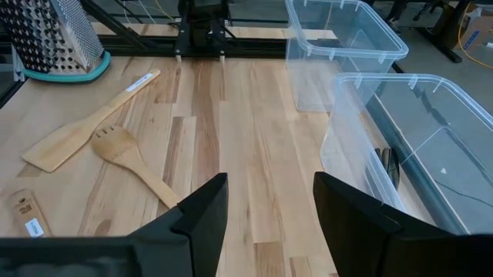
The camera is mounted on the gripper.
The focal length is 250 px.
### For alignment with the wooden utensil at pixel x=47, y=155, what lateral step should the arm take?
13.3 inches to the left

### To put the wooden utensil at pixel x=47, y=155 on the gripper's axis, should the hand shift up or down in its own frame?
down

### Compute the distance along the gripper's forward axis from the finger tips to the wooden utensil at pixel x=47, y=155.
10.5 inches

